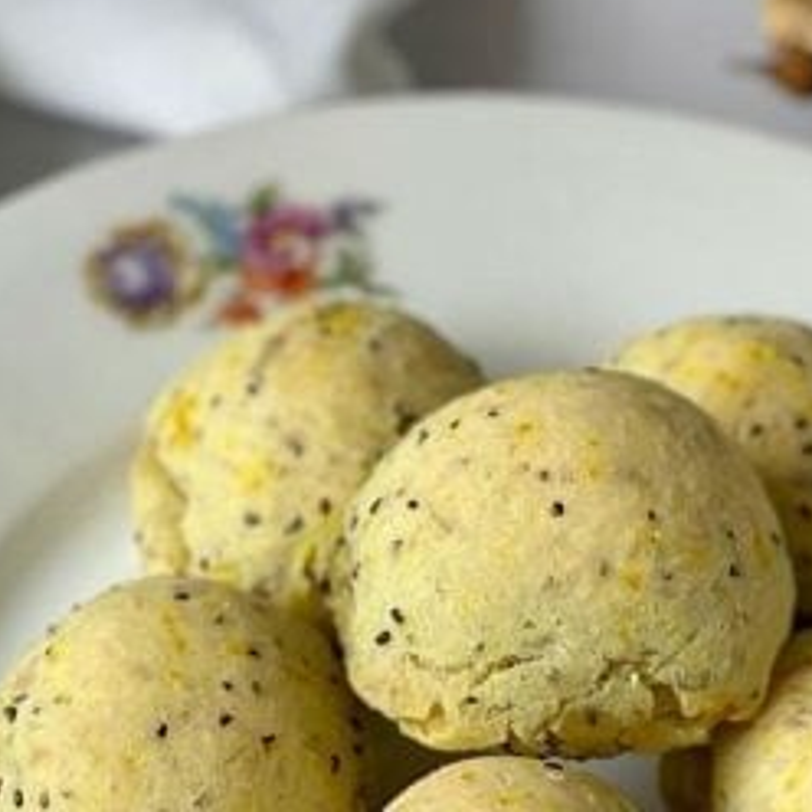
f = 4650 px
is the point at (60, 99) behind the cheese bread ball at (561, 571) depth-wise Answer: yes
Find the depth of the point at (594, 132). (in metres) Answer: roughly 0.578 metres
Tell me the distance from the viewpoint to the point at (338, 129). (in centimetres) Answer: roughly 57.8 centimetres
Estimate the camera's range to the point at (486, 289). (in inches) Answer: roughly 22.2 inches
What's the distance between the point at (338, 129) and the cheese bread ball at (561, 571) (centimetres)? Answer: roughly 10.3 centimetres
